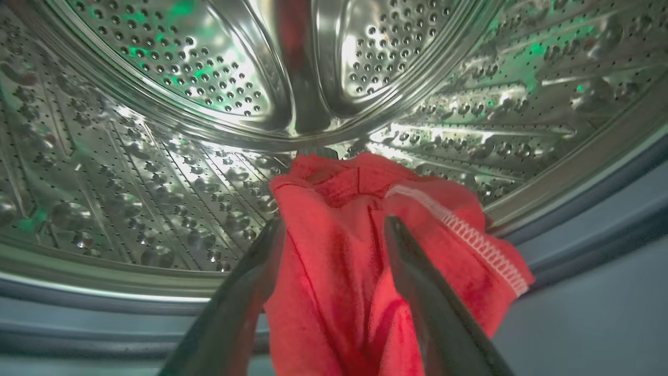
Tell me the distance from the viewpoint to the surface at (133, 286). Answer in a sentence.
The z-distance from the camera to the surface at (133, 286) is 13.7 cm.
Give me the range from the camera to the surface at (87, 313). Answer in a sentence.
Along the camera's viewing axis, the surface at (87, 313) is 12.2 cm out.
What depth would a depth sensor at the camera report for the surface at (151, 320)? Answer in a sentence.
Along the camera's viewing axis, the surface at (151, 320) is 13.6 cm out.
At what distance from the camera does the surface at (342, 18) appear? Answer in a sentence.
Seen from the camera, the surface at (342, 18) lies at a depth of 28.9 cm.
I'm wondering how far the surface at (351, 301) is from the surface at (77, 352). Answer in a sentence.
The distance separating the surface at (77, 352) and the surface at (351, 301) is roughly 13.4 cm.
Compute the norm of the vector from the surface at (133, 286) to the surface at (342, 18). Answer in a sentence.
Measured in 3D, the distance from the surface at (133, 286) to the surface at (342, 18) is 31.7 cm.
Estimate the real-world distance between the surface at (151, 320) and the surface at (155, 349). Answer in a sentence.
Taking depth into account, the surface at (151, 320) and the surface at (155, 349) are 1.6 cm apart.
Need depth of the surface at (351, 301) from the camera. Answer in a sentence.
The scene depth at the surface at (351, 301) is 12.5 cm.
